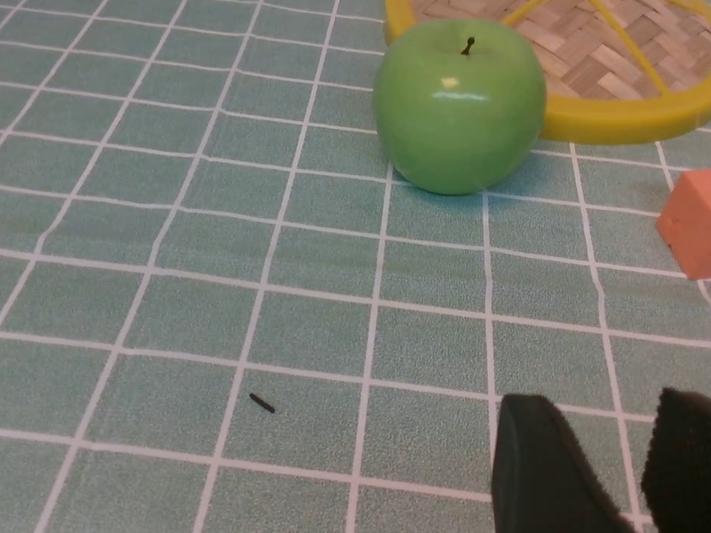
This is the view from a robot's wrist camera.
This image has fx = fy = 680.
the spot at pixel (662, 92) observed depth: 374 mm.
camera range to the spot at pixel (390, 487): 226 mm.
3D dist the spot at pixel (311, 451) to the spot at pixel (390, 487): 29 mm.
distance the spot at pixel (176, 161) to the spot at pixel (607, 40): 248 mm.
